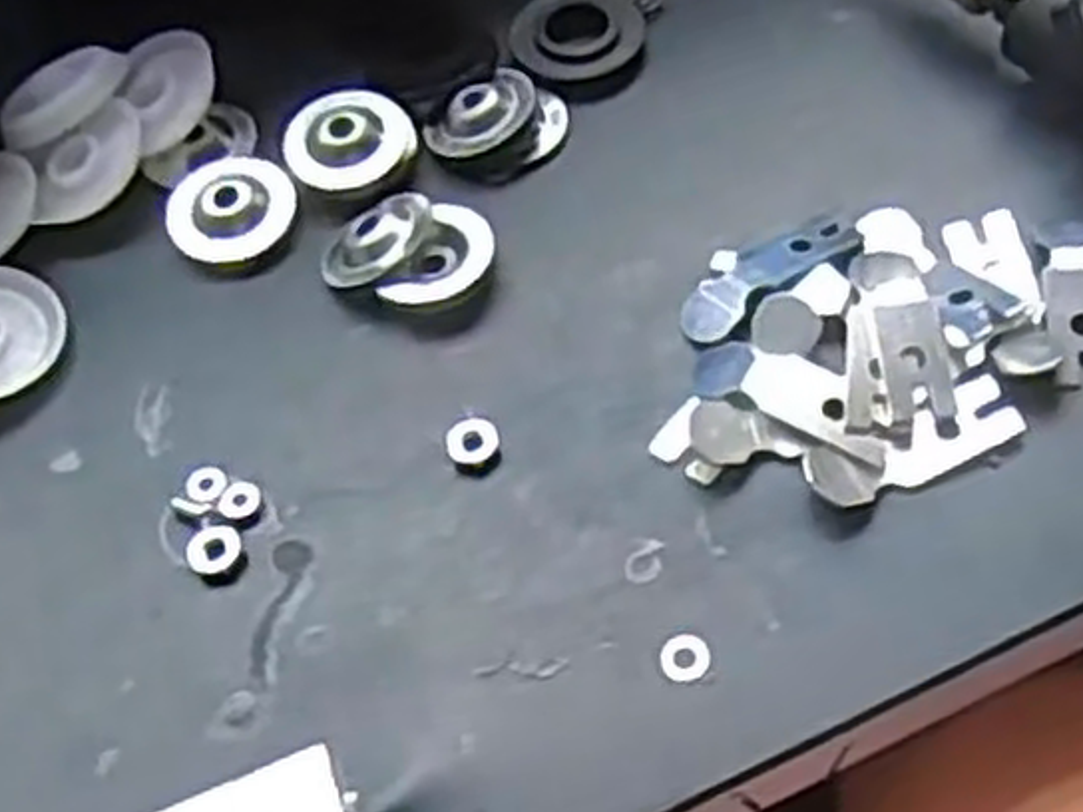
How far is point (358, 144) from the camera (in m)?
0.449
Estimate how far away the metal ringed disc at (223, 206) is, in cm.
44.7
